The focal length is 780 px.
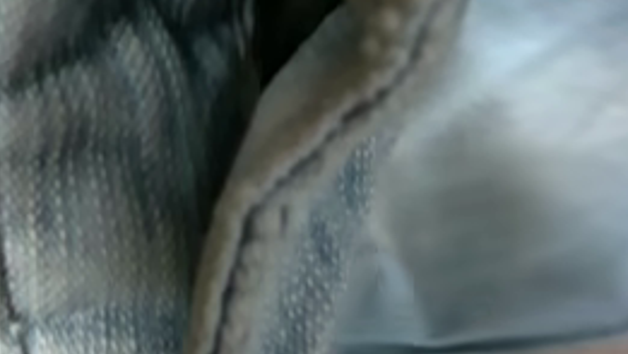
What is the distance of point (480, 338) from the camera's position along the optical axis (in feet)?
1.267

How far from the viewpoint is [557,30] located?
38.4cm

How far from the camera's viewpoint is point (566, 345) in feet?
1.327

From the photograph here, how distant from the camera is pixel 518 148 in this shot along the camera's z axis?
0.383m

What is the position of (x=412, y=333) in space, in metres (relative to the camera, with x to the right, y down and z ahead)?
(0.042, 0.070, 0.372)

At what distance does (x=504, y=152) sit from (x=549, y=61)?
4.9cm

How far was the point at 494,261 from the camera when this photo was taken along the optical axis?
15.15 inches

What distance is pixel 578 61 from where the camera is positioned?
0.390 metres

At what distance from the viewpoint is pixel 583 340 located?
408mm

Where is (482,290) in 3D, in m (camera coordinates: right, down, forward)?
(0.075, 0.051, 0.384)

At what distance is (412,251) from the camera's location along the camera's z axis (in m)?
0.367

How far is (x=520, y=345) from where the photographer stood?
395 millimetres

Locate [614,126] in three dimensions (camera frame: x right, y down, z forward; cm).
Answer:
(14.2, -2.6, 40.2)
